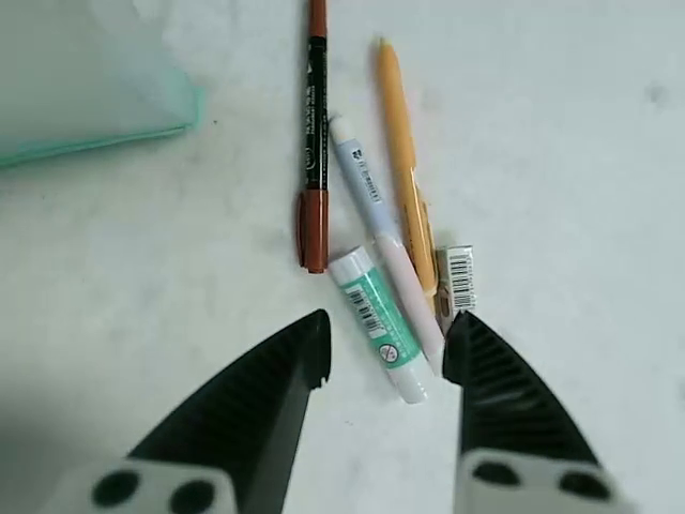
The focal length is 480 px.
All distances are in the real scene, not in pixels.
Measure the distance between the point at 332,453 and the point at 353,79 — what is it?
0.193m

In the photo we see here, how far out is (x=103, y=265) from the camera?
0.220 m

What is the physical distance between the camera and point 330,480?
0.245 meters

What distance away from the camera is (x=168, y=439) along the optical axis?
0.083 meters

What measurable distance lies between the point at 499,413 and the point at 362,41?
0.218 meters

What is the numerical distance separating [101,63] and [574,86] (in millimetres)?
255

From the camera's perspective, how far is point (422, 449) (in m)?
0.257

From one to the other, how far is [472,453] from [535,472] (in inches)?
0.40

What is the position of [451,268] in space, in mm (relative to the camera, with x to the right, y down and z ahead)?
(51, 6, 249)

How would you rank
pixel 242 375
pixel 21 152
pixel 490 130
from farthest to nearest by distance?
pixel 490 130
pixel 21 152
pixel 242 375

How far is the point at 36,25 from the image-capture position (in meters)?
0.216

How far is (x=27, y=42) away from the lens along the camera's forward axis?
0.215 metres

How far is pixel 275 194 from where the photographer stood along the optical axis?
0.241 m

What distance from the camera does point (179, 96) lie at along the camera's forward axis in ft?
0.757

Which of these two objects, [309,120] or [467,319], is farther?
[309,120]

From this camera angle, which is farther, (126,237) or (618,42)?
(618,42)

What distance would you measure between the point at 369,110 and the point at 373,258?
7.8 cm

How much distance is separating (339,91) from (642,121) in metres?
0.192

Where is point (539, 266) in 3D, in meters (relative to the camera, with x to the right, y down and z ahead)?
(0.107, 0.005, 0.278)

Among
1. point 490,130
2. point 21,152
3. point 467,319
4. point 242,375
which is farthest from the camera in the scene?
point 490,130

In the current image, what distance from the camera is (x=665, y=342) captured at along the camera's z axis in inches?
11.79

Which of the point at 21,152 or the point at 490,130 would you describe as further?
the point at 490,130

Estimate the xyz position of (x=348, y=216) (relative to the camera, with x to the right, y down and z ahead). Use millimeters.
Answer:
(-3, -21, 250)
